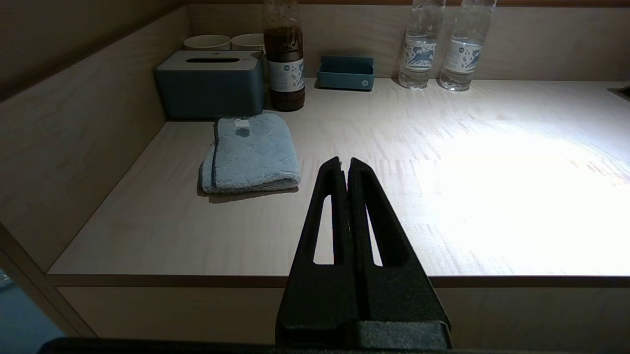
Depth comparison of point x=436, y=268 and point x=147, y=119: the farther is point x=147, y=119.
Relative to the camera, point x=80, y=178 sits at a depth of 35 cm.
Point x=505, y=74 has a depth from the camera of 71 cm.
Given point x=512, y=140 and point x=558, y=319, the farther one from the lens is point x=512, y=140.
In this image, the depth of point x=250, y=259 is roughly 32 cm.
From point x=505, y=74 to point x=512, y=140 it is 28 cm.
